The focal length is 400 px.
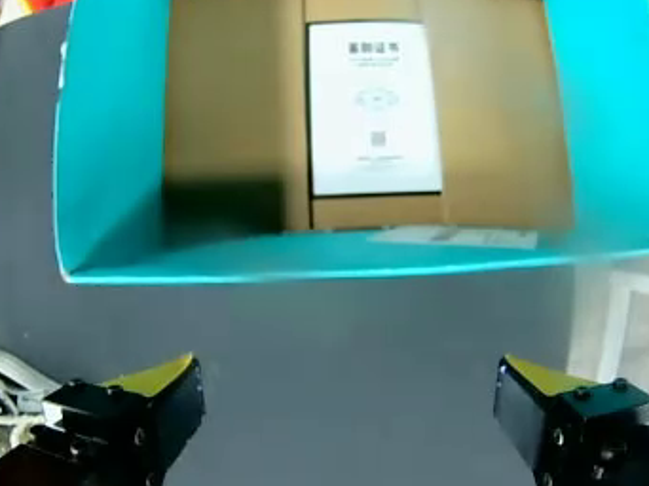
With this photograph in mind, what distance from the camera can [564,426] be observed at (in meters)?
0.07

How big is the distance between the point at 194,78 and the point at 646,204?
0.40 meters

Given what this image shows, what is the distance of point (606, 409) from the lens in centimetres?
6.2

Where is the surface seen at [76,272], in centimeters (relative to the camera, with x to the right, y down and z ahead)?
(-15.0, 1.9, 21.1)

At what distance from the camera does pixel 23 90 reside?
364 mm

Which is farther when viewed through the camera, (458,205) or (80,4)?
(458,205)

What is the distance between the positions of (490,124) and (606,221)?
0.14m

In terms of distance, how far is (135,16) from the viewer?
0.896 feet

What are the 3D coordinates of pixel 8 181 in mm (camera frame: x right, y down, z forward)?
(-383, -68, 371)

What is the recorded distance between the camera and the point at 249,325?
1.176 feet

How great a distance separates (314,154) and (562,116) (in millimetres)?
242

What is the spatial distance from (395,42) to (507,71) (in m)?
0.11

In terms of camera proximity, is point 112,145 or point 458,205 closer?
point 112,145

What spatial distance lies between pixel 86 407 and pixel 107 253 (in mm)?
214

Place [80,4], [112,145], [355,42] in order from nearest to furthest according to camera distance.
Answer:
1. [80,4]
2. [112,145]
3. [355,42]

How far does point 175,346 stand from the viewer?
365 mm

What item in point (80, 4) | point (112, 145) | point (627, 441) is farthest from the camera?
point (112, 145)

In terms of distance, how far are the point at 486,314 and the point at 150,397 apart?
32.5cm

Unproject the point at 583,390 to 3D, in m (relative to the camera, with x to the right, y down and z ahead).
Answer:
(0.058, 0.034, 0.073)

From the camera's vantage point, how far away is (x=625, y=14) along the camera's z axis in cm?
19.8

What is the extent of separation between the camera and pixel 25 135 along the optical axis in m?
0.37

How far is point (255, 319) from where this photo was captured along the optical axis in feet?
1.17
